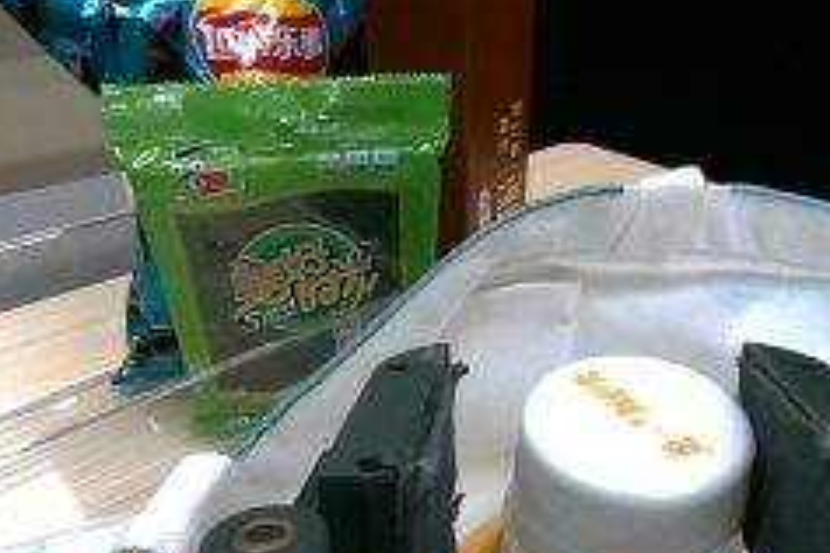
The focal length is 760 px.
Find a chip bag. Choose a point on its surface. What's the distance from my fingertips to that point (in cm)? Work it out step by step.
Where the fingertips would meet: at (604, 394), depth ~ 11.2 cm
Chip bag: at (281, 166), depth ~ 26.2 cm
Ahead = object depth - fingertip depth = 26.2 - 11.2 = 15.0 cm
Right of the fingertips ~ -9.7 cm
Down from the fingertips ~ -7.0 cm
Distance = sqrt(ahead**2 + right**2 + down**2) = sqrt(15.0**2 + (-9.7)**2 + (-7.0)**2) = 19.2 cm
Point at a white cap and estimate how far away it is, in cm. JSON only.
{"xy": [625, 502], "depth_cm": 7.5}
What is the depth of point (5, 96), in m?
1.290
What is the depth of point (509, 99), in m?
0.315
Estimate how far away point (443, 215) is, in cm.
31.6
